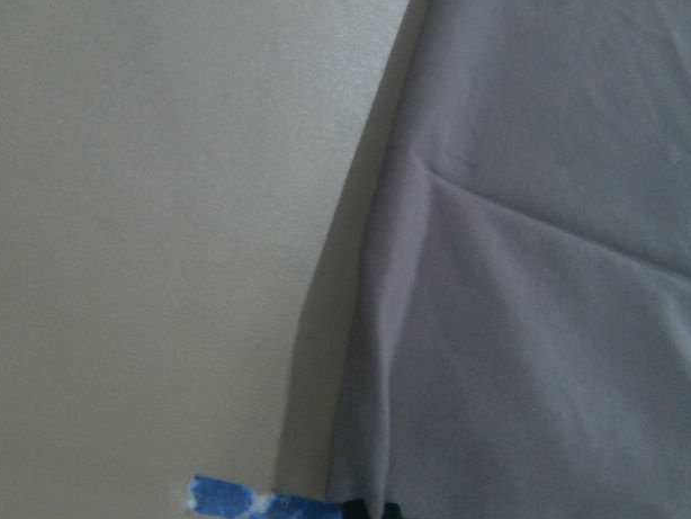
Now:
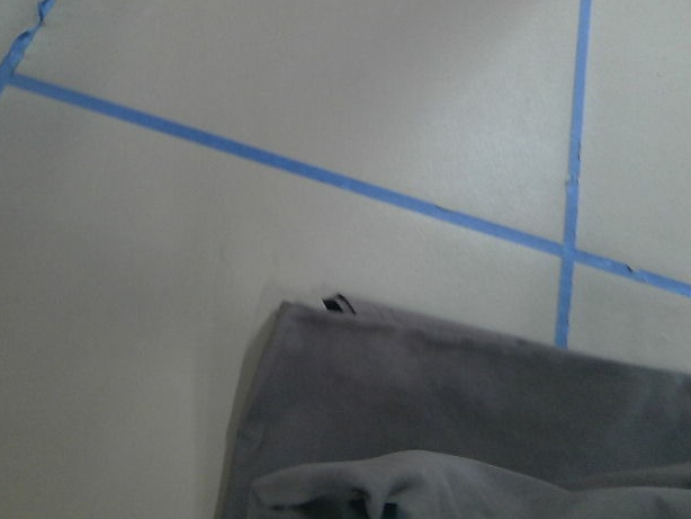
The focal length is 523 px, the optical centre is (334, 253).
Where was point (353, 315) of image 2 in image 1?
out of view
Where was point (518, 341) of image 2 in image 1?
out of view
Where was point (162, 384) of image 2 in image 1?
out of view
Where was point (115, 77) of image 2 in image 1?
out of view
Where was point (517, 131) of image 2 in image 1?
out of view
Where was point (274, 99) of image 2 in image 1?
out of view
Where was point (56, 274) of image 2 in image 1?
out of view
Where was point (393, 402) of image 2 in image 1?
out of view
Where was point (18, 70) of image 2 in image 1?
out of view
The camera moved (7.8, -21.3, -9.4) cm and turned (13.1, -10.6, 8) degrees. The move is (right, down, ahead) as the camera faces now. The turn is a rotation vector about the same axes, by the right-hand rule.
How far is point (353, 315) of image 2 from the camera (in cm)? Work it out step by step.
Match in image 1: out of view, so can't triangulate
Estimated depth ~ 33.1 cm
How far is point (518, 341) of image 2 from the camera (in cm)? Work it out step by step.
Match in image 1: out of view, so can't triangulate
Estimated depth ~ 34.9 cm
